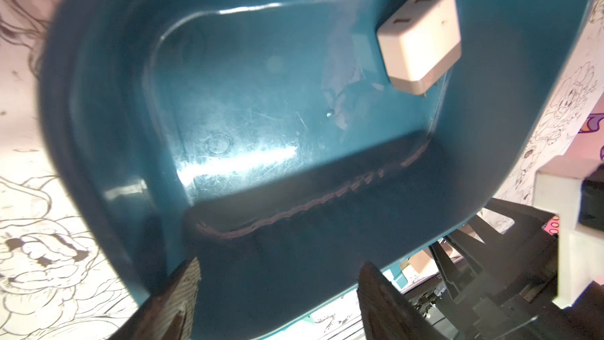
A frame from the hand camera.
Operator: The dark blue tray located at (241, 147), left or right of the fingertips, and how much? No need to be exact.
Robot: 2 cm to the left to line up with the dark blue tray located at (241, 147).
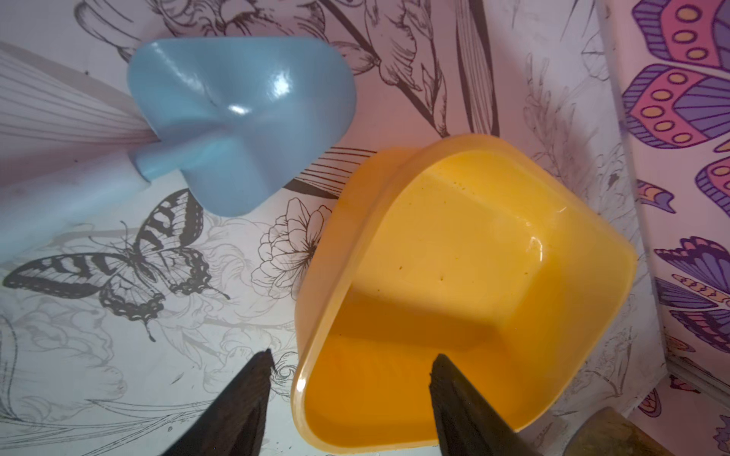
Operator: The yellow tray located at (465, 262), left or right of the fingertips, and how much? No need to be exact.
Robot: 10 cm to the right to line up with the yellow tray located at (465, 262).
